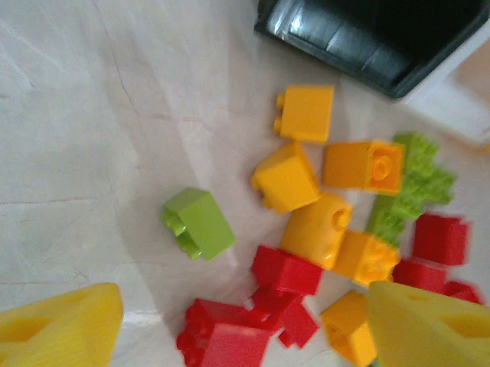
jaw alignment to the black plastic bin at (367, 46):
Right by 0.076 m, then up by 0.069 m.
TCP approach offset of the black plastic bin at (367, 46):
0.128 m.
gap fingertips the lone green brick at (199, 223):
0.060 m.
